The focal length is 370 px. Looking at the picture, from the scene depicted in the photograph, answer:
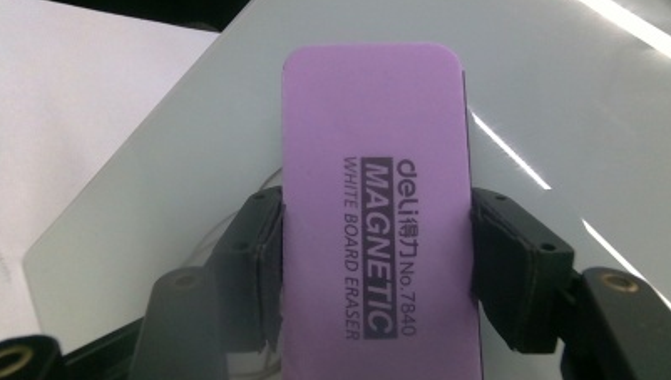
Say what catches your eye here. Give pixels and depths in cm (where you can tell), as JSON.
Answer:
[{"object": "board", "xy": [573, 99]}, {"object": "eraser", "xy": [377, 200], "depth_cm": 8.1}]

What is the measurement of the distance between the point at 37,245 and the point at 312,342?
0.704 feet

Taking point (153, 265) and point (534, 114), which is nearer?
point (534, 114)

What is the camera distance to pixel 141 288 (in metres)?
0.17

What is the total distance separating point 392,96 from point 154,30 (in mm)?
456

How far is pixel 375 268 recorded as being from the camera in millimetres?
79

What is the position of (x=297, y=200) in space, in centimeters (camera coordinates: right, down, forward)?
(-0.9, 0.2, 8.2)

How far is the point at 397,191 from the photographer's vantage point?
0.08 meters

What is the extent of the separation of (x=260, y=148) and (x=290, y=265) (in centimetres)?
8.6

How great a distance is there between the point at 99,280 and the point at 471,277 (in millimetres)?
186

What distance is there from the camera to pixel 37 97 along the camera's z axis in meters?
0.30

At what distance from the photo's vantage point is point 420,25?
5.74 inches

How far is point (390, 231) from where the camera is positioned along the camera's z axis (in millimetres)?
80

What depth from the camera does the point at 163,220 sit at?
173 millimetres

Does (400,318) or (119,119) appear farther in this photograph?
(119,119)

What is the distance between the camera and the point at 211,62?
0.568ft

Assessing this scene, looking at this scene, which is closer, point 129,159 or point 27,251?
point 129,159

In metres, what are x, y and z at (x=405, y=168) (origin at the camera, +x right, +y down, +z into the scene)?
(0.016, -0.005, 0.082)
